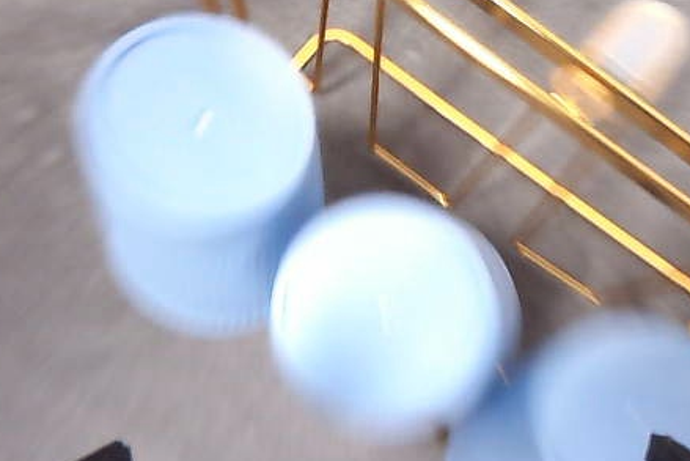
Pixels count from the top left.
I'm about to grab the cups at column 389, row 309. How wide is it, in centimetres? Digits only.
6.0

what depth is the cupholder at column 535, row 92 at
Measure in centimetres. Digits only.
15.7

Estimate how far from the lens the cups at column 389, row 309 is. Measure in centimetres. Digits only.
17.4

